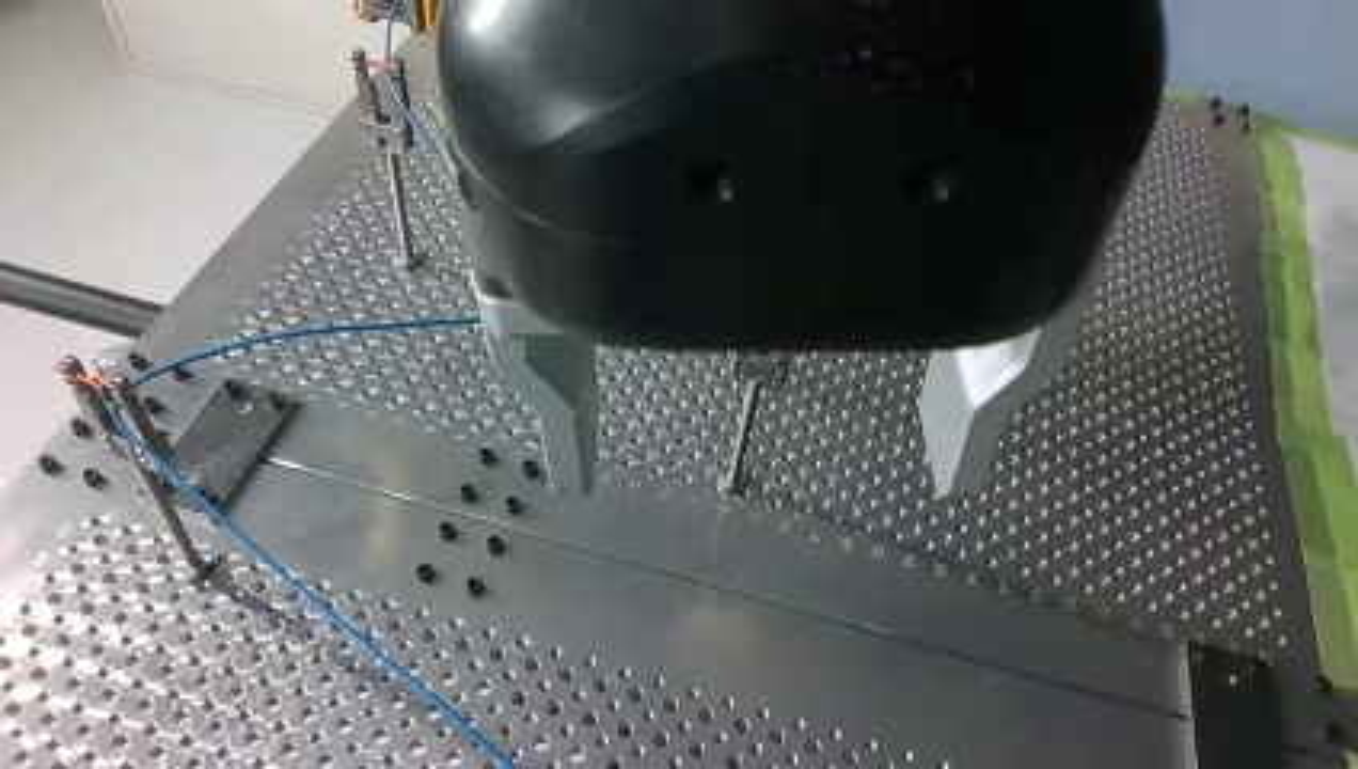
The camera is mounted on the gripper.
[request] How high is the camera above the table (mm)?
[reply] 509mm
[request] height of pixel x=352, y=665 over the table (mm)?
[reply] 0mm
